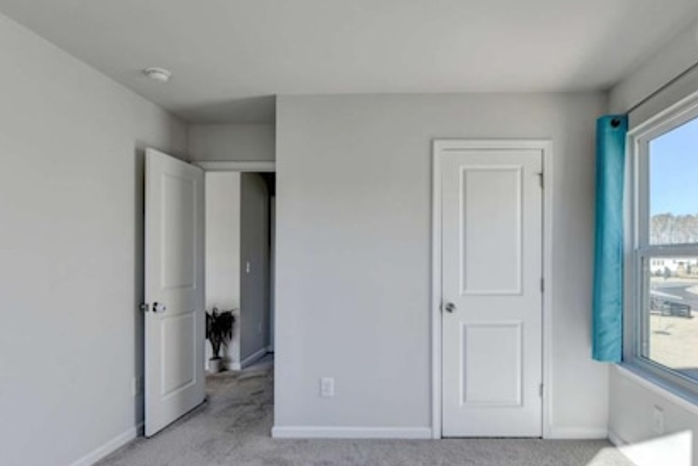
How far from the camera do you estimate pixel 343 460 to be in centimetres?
287

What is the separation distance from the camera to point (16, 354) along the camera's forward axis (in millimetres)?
2522

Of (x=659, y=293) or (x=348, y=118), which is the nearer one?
(x=659, y=293)

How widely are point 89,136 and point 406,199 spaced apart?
191 centimetres

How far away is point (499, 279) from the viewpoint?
3.16m

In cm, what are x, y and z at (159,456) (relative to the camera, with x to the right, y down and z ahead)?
(-112, 136, 306)

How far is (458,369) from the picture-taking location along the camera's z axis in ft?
10.4

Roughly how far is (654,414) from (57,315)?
3.23 metres

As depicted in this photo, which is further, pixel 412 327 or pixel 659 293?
pixel 412 327

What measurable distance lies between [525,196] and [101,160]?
8.73 ft

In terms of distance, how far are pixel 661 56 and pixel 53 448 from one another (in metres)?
3.79

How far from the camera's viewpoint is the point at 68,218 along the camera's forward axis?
2921 millimetres

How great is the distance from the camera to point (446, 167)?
3235 millimetres

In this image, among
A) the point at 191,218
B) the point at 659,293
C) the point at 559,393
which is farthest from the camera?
the point at 191,218

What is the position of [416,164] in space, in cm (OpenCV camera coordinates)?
(47, -46, 328)

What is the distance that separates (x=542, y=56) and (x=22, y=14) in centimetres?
252

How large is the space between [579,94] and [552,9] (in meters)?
1.19

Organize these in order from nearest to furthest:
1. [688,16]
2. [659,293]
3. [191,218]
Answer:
[688,16], [659,293], [191,218]

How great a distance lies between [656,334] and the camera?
254 centimetres

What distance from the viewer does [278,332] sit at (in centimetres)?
333

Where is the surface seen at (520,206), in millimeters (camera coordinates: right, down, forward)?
(1167, -179, 3156)

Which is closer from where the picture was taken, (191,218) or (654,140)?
(654,140)

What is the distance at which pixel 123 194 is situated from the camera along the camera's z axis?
3.43 m
